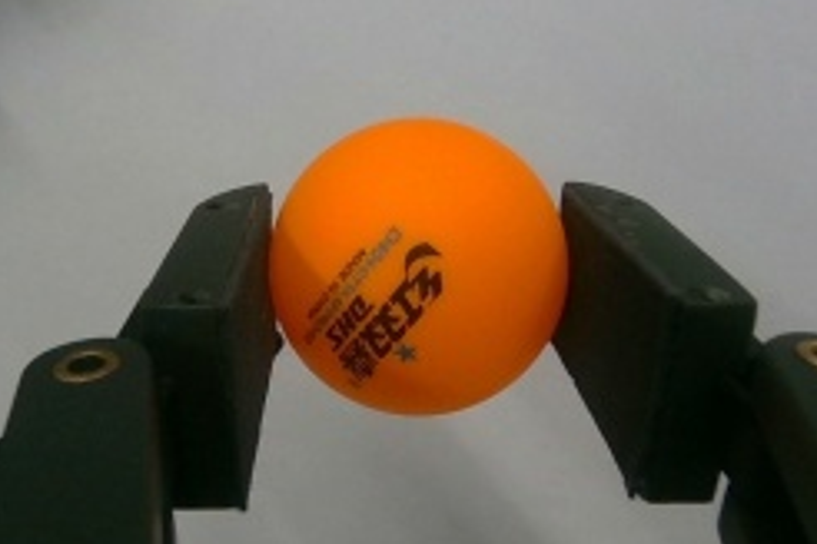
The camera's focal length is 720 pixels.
| the orange ball observed depth (millimeters) | 86 |
| the orange ball span across (millimeters) | 39 |
